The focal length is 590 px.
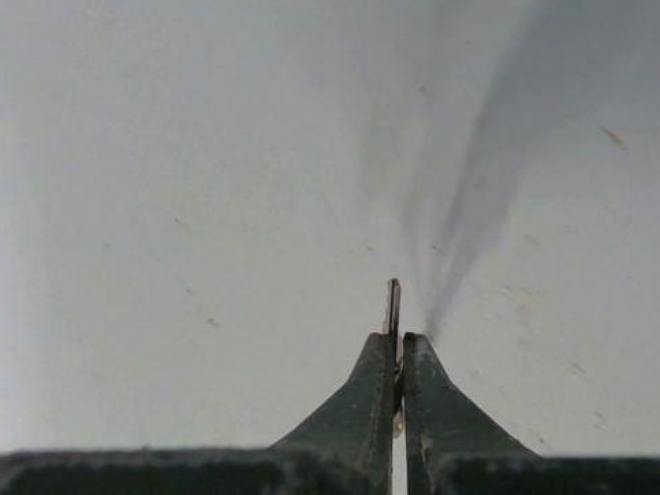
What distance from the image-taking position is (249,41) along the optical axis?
0.633ft

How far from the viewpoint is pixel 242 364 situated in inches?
8.98

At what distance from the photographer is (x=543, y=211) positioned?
0.165 m

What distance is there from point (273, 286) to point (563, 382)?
10.4cm

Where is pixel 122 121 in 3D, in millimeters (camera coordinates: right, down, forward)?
(-73, -45, 223)

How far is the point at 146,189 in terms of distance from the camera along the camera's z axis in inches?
8.90

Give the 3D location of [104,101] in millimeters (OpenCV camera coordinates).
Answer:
(-79, -51, 224)

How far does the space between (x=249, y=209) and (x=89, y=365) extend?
114mm

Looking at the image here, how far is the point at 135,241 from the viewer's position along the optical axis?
235 mm

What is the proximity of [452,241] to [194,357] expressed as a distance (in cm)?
11.7

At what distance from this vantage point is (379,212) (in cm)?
18.8

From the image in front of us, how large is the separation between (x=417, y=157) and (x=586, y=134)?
0.049 m

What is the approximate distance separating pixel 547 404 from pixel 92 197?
18.3 centimetres

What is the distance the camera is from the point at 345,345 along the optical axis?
206mm

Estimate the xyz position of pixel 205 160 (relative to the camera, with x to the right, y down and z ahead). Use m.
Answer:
(-0.042, -0.030, 0.212)

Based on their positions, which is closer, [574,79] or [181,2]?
[574,79]

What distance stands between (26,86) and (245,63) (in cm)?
9.6

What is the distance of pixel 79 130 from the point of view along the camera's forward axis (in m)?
0.232

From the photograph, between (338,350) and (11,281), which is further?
(11,281)

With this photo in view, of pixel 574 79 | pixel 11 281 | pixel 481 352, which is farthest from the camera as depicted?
pixel 11 281

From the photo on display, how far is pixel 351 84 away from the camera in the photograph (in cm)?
18.1

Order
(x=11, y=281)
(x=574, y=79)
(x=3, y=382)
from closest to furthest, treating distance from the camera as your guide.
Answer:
(x=574, y=79) → (x=11, y=281) → (x=3, y=382)

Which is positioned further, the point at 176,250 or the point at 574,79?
the point at 176,250
